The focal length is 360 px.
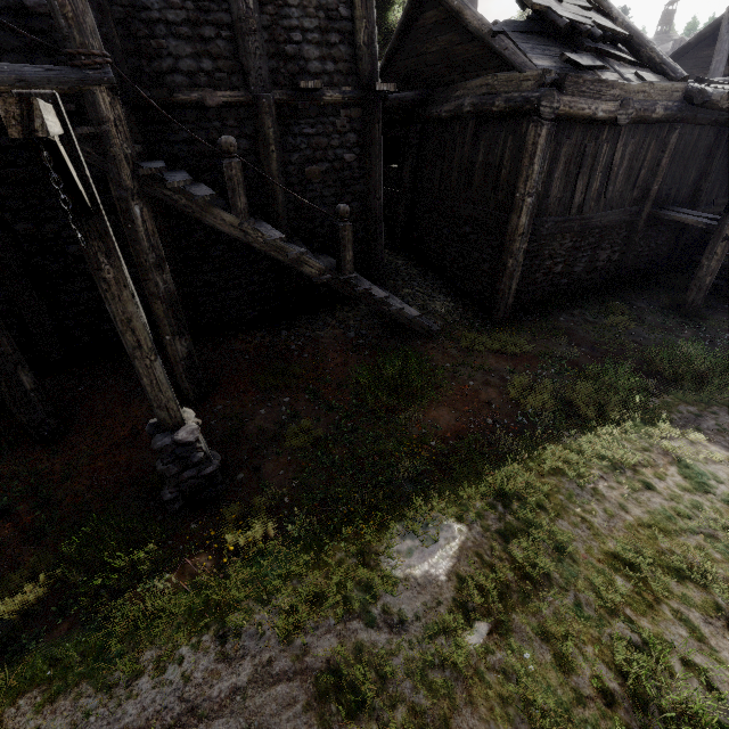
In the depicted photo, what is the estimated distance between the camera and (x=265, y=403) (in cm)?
723

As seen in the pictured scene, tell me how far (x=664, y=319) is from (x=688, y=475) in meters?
6.38

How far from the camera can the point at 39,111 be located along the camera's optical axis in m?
2.08

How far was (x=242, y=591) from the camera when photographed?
4.23 m

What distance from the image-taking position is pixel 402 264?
1221 centimetres

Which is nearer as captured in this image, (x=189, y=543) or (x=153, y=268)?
(x=189, y=543)

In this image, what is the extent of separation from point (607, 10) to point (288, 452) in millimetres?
14533

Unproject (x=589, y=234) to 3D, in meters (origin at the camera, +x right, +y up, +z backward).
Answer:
(6.27, 3.64, -10.16)

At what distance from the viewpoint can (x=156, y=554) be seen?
4.48 m

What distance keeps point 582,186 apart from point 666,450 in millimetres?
6842

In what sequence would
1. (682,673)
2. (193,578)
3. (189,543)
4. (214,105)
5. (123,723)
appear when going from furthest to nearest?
(214,105) > (189,543) > (193,578) > (682,673) > (123,723)

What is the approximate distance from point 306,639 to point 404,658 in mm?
1011

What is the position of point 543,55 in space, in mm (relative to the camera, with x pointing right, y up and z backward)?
(4068, 7013, -8266)

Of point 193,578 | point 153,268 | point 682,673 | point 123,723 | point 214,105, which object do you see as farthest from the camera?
point 214,105

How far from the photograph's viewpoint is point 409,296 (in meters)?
10.7

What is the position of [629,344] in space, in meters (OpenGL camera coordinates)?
(6.65, 0.50, -9.15)

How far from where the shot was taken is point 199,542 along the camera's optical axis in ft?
15.6

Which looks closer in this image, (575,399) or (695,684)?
(695,684)

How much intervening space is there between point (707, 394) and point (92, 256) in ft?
33.5

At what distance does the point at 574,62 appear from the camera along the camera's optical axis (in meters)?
7.96

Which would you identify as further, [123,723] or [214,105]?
[214,105]

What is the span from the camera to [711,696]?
3.27 metres

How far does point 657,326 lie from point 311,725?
11573 millimetres
